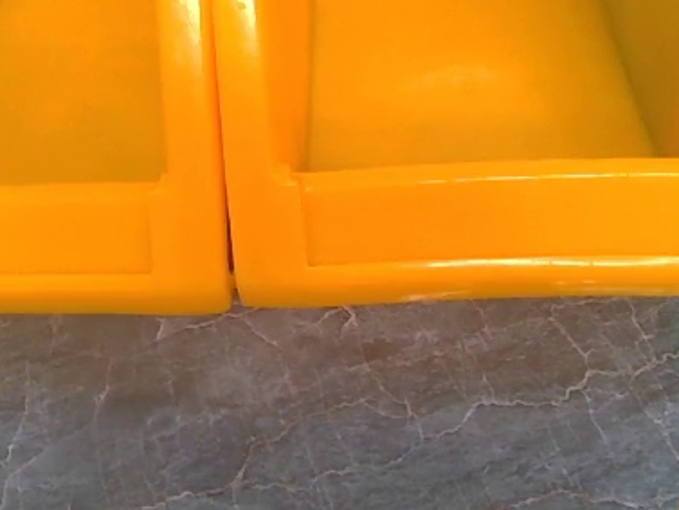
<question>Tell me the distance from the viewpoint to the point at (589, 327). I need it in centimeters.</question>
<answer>The point at (589, 327) appears at a camera distance of 17.5 cm.</answer>
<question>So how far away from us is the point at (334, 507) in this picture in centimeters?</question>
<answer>Measured from the camera, the point at (334, 507) is 15.3 cm away.</answer>
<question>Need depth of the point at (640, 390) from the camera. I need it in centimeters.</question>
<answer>The point at (640, 390) is at a depth of 16.5 cm.</answer>
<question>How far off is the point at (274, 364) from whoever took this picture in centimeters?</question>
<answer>The distance between the lens and the point at (274, 364) is 17.3 cm.</answer>
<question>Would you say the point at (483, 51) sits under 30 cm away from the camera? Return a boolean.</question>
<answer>True</answer>
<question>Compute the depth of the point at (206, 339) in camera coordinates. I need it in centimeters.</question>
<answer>The picture puts the point at (206, 339) at a depth of 17.8 cm.</answer>
